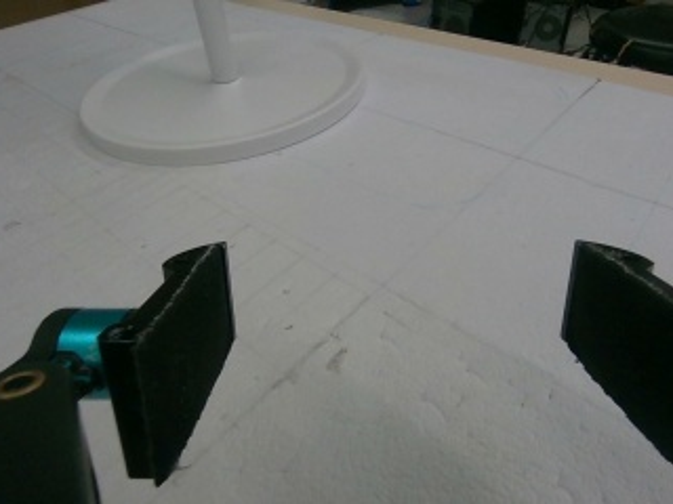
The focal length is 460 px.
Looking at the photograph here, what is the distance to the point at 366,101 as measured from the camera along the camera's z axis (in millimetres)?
324

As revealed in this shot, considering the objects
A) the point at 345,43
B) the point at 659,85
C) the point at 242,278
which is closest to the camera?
the point at 242,278

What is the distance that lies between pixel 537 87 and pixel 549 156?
96mm

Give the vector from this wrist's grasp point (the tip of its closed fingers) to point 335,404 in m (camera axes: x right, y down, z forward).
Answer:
(-0.013, 0.043, 0.041)

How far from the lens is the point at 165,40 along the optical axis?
469 mm

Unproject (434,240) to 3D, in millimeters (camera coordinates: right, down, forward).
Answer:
(45, -5, 209)

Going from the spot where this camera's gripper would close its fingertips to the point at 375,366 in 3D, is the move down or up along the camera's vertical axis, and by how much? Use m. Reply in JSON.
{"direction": "down", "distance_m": 0.033}

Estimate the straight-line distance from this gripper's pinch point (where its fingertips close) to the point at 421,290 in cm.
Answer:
8.0

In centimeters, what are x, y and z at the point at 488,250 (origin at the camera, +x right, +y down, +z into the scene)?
(6.8, 0.0, 20.2)

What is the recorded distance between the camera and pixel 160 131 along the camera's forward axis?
291mm

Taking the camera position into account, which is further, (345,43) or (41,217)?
(345,43)

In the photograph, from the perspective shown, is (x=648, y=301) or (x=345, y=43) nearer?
(x=648, y=301)

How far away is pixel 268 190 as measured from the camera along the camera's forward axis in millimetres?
252

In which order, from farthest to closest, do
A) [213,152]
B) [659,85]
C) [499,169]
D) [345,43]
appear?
[345,43] > [659,85] > [213,152] > [499,169]

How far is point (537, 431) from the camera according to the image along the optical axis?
14.0 centimetres

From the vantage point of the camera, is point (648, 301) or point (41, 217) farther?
point (41, 217)

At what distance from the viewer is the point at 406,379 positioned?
0.16 m

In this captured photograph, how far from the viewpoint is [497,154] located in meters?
0.26

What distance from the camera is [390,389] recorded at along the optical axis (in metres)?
0.15

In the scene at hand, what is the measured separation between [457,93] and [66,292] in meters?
0.27

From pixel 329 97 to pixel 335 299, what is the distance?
171 millimetres

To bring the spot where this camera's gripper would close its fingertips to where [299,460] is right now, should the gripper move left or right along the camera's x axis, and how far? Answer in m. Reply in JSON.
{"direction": "left", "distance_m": 0.024}

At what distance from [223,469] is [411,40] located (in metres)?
0.39

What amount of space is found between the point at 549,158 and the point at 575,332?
0.18m

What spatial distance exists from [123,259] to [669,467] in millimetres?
226

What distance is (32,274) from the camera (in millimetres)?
216

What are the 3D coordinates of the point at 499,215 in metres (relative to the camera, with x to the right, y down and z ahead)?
(0.079, -0.018, 0.219)
